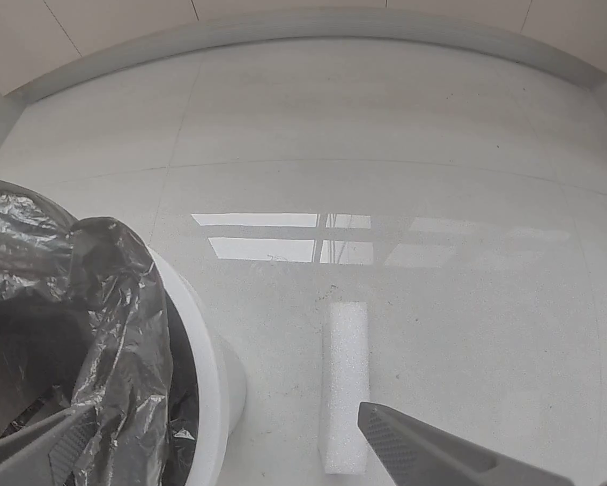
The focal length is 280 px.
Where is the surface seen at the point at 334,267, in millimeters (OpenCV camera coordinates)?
(46, 35, 407)

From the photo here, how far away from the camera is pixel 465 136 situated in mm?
531

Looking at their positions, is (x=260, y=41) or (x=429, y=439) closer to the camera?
(x=429, y=439)

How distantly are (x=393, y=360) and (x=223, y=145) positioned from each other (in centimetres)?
46.4

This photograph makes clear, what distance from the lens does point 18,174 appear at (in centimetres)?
51.2

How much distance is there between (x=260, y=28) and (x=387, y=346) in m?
0.778

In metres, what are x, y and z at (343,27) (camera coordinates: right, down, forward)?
(0.136, -0.556, 0.652)

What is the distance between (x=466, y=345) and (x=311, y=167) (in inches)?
14.21

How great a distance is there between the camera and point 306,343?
0.359 meters

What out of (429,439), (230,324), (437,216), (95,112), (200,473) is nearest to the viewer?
(429,439)

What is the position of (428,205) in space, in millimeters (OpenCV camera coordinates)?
(204, -62, 457)

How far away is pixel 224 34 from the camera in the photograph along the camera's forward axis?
2.091 feet

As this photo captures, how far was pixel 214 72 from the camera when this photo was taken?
0.628 metres

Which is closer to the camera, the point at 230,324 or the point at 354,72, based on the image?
the point at 230,324

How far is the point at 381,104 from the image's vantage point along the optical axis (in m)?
0.560

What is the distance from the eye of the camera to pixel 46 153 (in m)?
0.541

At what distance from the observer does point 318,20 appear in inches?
24.64

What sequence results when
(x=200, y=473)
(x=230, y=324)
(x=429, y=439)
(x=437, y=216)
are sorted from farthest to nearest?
1. (x=437, y=216)
2. (x=230, y=324)
3. (x=200, y=473)
4. (x=429, y=439)

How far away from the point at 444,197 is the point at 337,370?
0.349 meters

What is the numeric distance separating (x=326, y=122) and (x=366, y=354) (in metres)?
0.433

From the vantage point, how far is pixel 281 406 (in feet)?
1.055

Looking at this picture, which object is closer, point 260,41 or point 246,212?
point 246,212

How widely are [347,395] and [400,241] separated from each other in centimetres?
25.1
